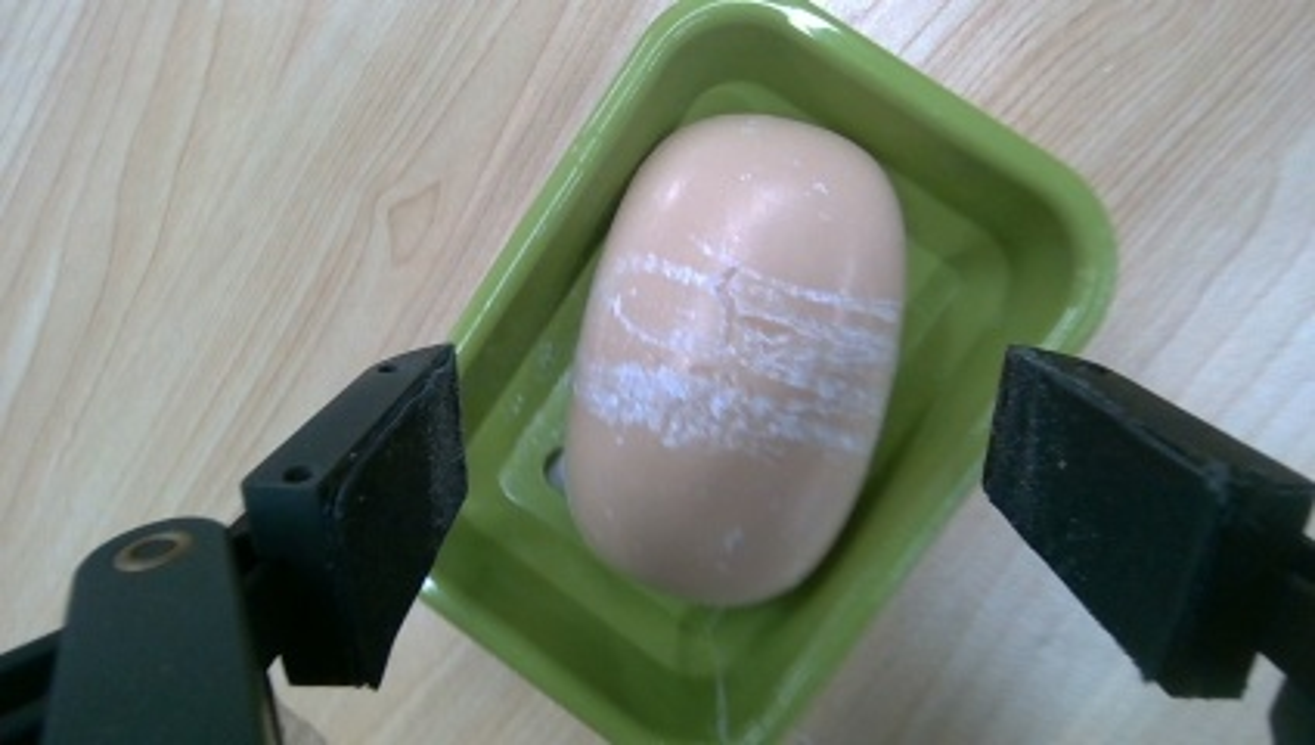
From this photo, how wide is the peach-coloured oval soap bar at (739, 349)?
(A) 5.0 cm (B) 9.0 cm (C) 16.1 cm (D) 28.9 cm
A
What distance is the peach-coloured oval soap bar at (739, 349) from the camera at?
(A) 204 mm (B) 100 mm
B
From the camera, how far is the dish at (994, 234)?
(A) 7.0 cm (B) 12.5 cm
B
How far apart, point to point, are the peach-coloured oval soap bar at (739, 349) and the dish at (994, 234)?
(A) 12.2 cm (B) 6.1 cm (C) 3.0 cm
B
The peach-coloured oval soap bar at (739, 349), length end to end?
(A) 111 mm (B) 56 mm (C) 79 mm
C
